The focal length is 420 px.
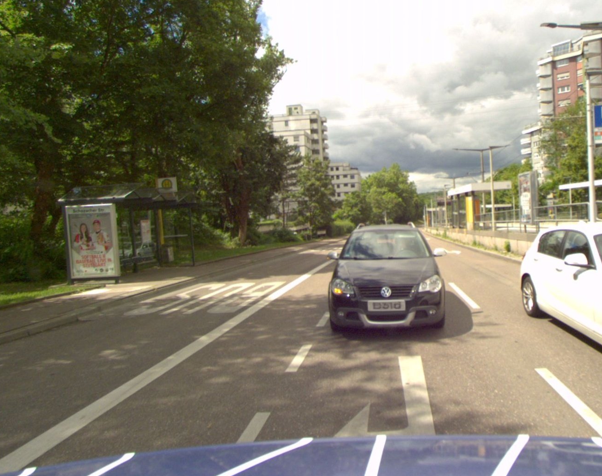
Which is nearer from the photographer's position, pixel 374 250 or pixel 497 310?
pixel 497 310

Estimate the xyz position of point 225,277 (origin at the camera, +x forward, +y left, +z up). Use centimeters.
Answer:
(1485, 231, -128)

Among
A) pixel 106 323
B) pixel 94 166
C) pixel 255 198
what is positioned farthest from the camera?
pixel 255 198

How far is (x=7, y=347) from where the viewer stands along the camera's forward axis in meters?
7.14

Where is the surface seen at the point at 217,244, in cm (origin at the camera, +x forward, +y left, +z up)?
(3058, 525, -43)

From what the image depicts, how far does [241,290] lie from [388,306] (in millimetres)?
6815

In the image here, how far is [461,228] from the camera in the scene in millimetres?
28932

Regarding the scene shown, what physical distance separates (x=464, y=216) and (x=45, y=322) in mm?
24805

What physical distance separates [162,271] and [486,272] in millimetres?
11838

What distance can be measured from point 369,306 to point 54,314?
6860 millimetres

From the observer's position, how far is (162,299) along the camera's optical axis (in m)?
11.1

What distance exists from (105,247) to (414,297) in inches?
392

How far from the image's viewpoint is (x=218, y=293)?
11.4m

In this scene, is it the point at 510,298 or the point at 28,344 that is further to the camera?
the point at 510,298

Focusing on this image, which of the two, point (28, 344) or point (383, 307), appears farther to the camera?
point (28, 344)

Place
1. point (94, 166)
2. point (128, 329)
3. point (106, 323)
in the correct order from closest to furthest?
point (128, 329) < point (106, 323) < point (94, 166)

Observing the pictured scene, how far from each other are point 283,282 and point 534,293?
8.12 m

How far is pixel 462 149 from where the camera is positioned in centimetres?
4491

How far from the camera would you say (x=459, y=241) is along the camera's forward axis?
27866mm

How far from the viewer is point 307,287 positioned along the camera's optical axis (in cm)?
1148

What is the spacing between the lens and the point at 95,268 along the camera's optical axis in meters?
12.8

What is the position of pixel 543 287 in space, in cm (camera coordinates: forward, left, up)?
(521, -331, -68)

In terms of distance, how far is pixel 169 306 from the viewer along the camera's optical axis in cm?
1010
